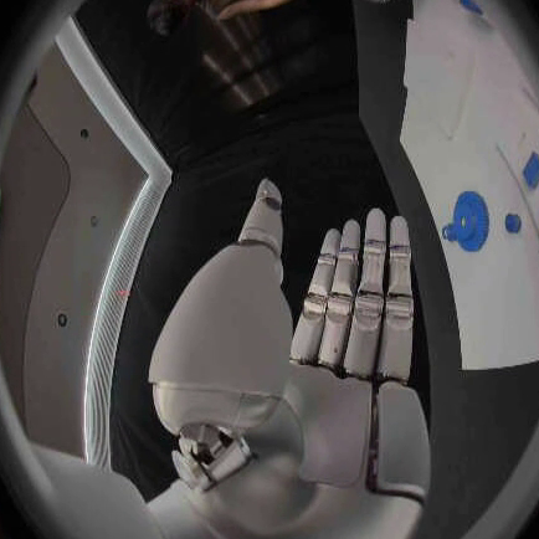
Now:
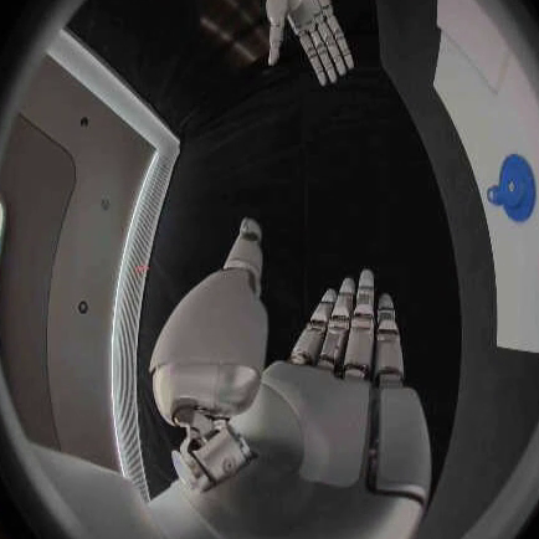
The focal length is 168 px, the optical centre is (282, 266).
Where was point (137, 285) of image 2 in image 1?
[117, 308]
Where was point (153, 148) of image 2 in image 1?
[145, 174]
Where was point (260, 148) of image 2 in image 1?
[247, 201]
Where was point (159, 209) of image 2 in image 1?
[146, 236]
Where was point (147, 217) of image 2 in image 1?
[133, 243]
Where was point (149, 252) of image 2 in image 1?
[132, 278]
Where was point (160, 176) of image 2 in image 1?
[150, 204]
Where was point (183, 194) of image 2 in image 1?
[169, 229]
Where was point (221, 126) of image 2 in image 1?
[214, 165]
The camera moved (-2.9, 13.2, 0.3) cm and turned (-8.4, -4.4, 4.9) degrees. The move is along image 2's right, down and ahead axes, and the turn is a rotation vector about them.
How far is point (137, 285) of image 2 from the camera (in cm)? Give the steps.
Same point in image 1: (117, 308)
Lens distortion: too large to triangulate
Depth ~ 117.8 cm
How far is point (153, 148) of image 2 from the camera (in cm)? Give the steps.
Same point in image 1: (145, 174)
Lens distortion: too large to triangulate
Depth ~ 124.9 cm
